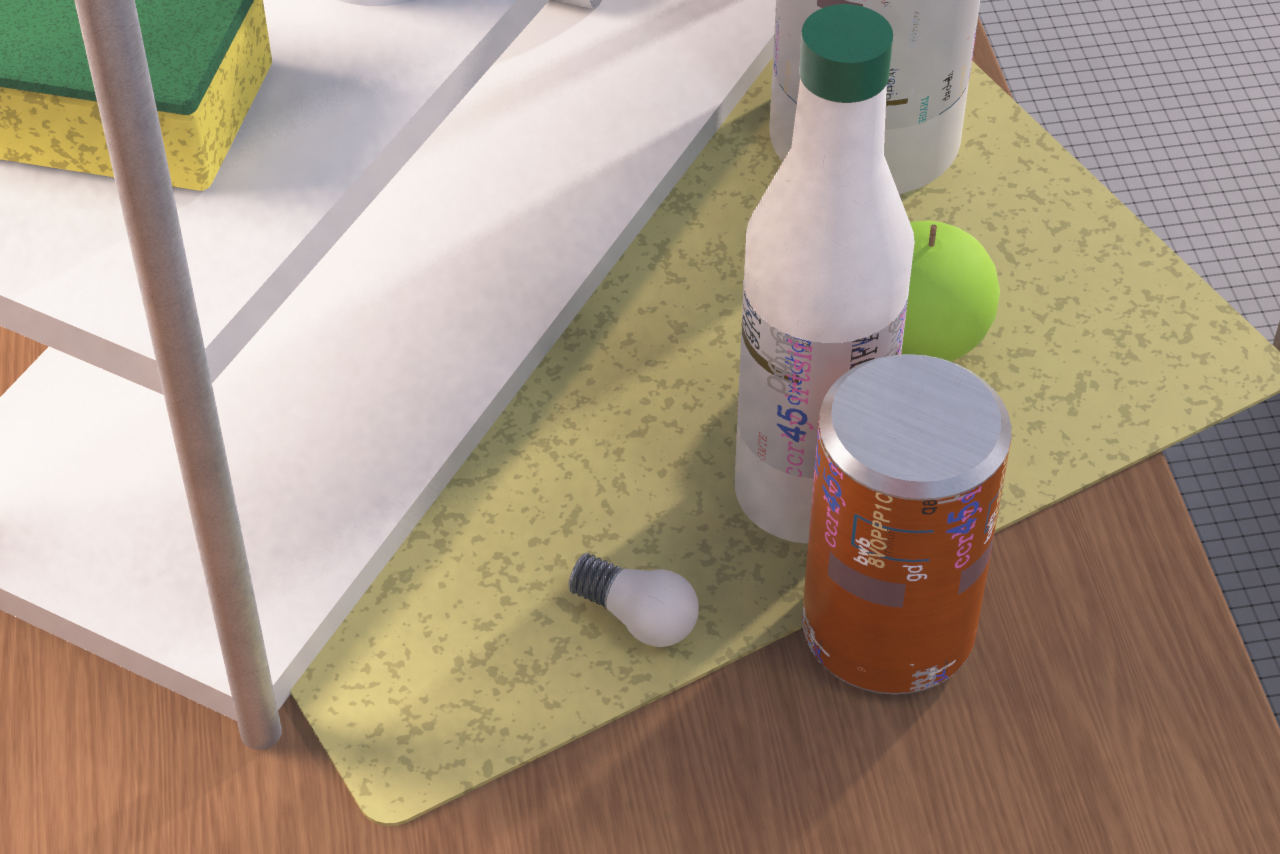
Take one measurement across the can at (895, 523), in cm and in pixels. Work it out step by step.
Actual size ~ 6.4 cm
Edge pixels: (811, 516), (994, 532)
Size in pixels = sqrt((994 - 811)**2 + (532 - 516)**2) = 184 px
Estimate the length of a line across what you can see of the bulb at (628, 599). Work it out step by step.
Actual size ~ 5.1 cm
Edge pixels: (568, 585), (697, 617)
Size in pixels = sqrt((697 - 568)**2 + (617 - 585)**2) = 133 px
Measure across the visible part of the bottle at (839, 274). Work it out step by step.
Actual size ~ 5.8 cm
Edge pixels: (745, 269), (909, 278)
Size in pixels = sqrt((909 - 745)**2 + (278 - 269)**2) = 164 px
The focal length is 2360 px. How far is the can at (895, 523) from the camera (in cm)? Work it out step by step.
Distance = focal length * actual size / size in pixels = 2360 * 6.4 / 184 = 82.1 cm
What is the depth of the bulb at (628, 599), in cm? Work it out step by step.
Distance = focal length * actual size / size in pixels = 2360 * 5.1 / 133 = 90.5 cm
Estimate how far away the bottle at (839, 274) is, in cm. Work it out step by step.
Distance = focal length * actual size / size in pixels = 2360 * 5.8 / 164 = 83.5 cm
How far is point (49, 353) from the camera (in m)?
0.977
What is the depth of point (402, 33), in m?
0.831
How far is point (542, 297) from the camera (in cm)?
99.8
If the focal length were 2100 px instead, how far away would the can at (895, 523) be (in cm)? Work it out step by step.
Distance = focal length * actual size / size in pixels = 2100 * 6.4 / 184 = 73.0 cm
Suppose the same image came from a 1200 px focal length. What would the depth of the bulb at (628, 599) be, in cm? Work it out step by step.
Distance = focal length * actual size / size in pixels = 1200 * 5.1 / 133 = 46.0 cm
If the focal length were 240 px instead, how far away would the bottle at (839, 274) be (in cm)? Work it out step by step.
Distance = focal length * actual size / size in pixels = 240 * 5.8 / 164 = 8.5 cm
